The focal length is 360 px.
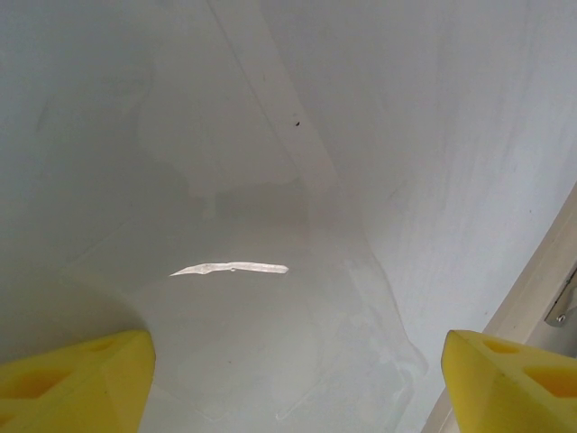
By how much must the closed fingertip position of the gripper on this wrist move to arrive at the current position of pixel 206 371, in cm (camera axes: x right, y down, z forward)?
(-2.8, 1.3, 1.6)

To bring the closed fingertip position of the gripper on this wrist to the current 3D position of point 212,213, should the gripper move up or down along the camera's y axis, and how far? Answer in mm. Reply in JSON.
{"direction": "up", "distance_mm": 36}

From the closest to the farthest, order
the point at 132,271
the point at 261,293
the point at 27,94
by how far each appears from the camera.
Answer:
the point at 27,94 → the point at 132,271 → the point at 261,293

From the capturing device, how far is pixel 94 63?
0.069 m

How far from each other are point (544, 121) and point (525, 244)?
59 mm

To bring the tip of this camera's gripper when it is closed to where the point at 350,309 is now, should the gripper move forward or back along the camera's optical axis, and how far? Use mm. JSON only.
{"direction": "forward", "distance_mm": 35}

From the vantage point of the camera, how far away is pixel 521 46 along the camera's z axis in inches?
4.71

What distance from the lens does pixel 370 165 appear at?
0.109 meters

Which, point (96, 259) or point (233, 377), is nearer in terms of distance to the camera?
point (96, 259)

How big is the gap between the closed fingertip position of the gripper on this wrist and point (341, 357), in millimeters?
50

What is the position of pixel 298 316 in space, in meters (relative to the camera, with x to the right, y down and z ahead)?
(0.002, 0.033, 0.118)

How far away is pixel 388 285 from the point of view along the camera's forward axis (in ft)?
0.435

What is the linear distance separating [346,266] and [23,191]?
0.296 feet

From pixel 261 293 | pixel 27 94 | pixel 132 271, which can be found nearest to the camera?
pixel 27 94

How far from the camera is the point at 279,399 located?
0.128 m

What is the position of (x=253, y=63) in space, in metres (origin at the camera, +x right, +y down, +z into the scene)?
(-0.009, -0.036, 0.083)

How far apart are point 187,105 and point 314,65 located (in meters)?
0.034

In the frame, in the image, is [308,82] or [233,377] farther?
[233,377]

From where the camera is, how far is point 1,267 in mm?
74

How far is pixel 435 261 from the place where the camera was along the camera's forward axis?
0.140m

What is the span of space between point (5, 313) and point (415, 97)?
4.73 inches

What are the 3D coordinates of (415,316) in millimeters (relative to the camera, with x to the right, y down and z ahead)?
(51, 42, 148)

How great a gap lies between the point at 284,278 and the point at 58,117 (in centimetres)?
7.1

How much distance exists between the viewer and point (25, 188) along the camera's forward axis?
7.1 centimetres

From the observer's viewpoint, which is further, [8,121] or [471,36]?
[471,36]

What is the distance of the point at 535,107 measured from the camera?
0.135 meters

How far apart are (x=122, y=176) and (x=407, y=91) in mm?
82
